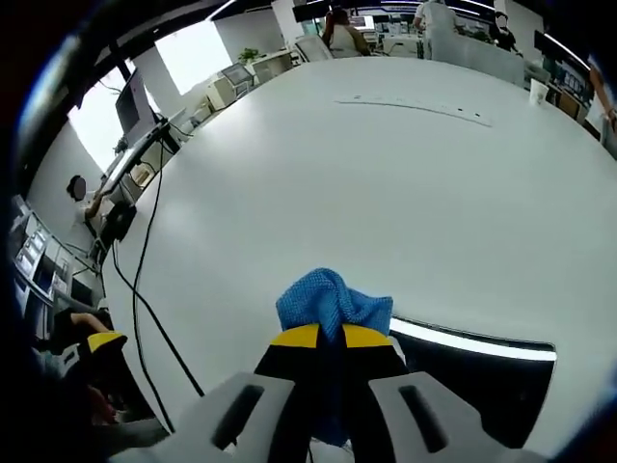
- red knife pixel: no red knife in view
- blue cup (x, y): not found
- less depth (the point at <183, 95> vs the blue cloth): the blue cloth
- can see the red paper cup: false
